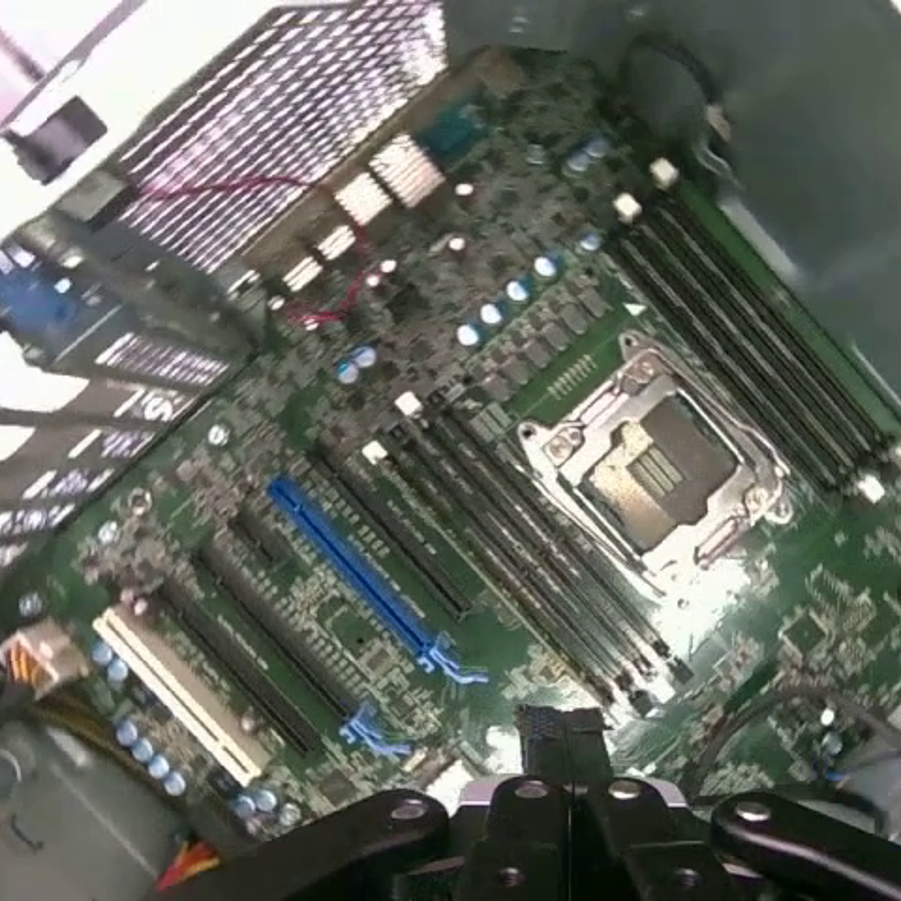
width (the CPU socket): 8.3 centimeters
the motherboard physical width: 30.9 centimeters
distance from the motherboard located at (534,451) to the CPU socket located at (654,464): 4.9 centimeters
